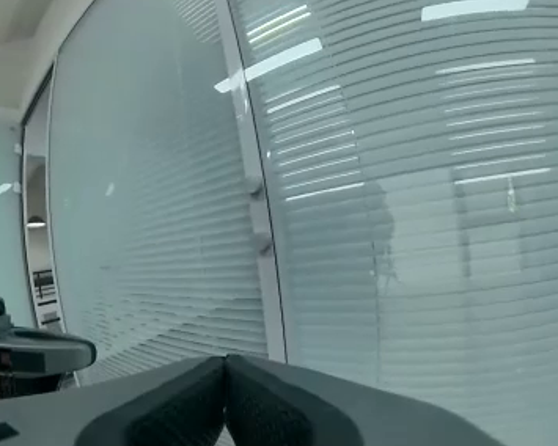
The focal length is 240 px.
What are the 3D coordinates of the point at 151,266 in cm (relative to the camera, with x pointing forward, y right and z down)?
(53.6, -32.0, 10.9)

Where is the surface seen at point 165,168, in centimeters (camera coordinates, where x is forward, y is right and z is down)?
(50.8, -26.0, -13.1)

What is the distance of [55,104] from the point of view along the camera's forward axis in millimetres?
812

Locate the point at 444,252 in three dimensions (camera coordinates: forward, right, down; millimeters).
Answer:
(320, 240, 38)

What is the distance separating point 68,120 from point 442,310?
132.9 cm

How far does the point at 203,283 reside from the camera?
0.476m

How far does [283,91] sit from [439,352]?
49.8 cm

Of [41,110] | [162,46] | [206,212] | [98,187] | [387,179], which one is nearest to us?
[387,179]

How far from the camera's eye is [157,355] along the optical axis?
0.547m

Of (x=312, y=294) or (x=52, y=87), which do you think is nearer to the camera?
(x=312, y=294)

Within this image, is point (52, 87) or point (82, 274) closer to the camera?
point (82, 274)

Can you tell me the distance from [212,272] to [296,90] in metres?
0.381

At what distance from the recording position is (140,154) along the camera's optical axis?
54.3cm

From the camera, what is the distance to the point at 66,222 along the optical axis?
72.7 centimetres

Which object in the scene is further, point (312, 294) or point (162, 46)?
point (162, 46)

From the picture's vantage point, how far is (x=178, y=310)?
0.508 meters

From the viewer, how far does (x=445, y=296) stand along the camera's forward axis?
0.318 m

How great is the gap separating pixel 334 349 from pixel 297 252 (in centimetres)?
17.9

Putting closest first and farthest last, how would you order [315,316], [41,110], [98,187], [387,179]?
1. [387,179]
2. [315,316]
3. [98,187]
4. [41,110]

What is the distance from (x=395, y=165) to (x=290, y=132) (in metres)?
0.176

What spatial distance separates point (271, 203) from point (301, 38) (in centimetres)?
31.3

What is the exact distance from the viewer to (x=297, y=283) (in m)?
0.398

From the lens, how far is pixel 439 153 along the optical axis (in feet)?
1.050
